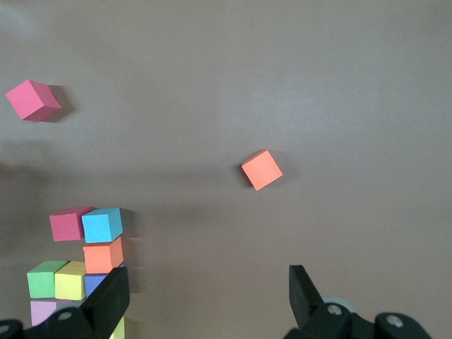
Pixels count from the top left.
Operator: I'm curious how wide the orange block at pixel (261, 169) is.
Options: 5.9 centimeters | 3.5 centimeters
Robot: 5.9 centimeters
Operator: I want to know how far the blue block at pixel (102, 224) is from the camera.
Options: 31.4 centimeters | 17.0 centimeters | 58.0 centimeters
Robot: 58.0 centimeters
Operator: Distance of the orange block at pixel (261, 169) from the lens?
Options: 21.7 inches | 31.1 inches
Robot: 21.7 inches
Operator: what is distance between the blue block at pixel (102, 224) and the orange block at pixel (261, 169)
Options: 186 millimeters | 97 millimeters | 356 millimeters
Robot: 356 millimeters
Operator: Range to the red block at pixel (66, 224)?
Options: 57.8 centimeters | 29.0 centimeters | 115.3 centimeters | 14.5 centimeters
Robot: 57.8 centimeters
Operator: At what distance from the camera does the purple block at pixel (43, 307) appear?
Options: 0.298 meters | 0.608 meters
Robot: 0.608 meters
